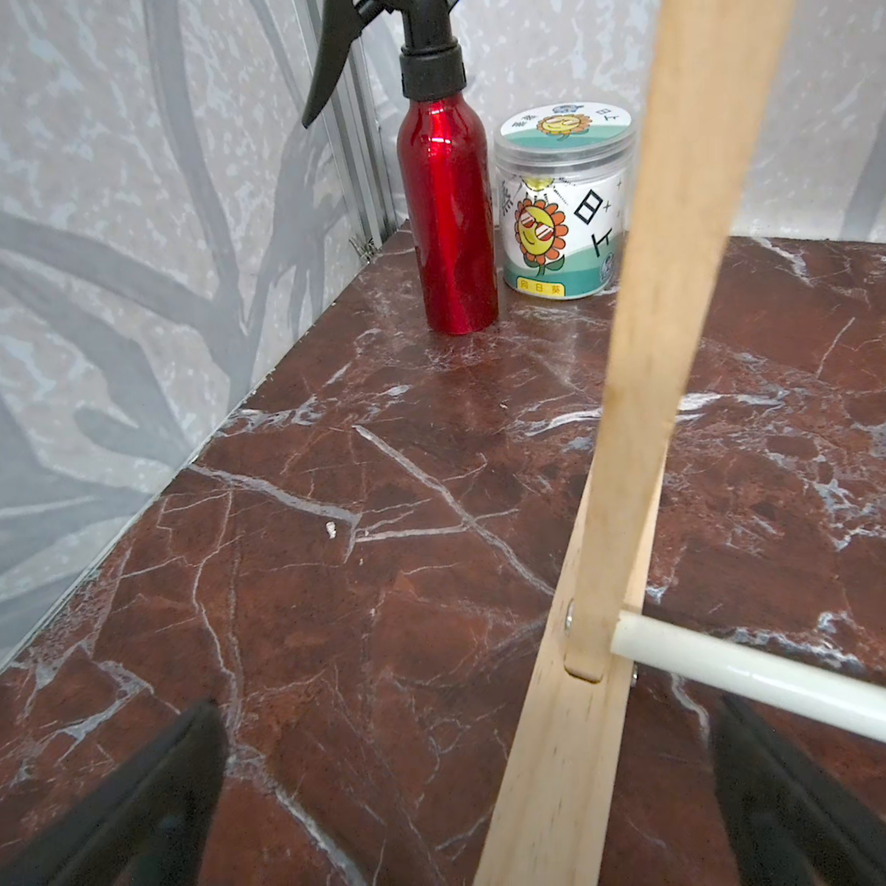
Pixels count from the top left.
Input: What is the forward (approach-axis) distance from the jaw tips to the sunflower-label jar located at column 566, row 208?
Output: 9.8in.
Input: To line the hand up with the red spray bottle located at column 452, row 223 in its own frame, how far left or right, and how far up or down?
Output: Move the gripper 0.3in left and 2.6in up.
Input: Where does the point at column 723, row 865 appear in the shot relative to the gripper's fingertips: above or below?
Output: The point at column 723, row 865 appears below the gripper's fingertips in the shot.
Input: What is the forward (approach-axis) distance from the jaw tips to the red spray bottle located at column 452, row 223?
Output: 8.9in.
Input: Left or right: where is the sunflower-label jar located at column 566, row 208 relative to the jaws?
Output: Right, I think.
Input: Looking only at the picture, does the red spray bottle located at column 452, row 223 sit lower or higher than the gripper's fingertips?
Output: In the picture, the red spray bottle located at column 452, row 223 appears higher than the gripper's fingertips.
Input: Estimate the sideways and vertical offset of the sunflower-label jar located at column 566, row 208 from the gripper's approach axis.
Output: Go 2.3in right and 2.8in up.
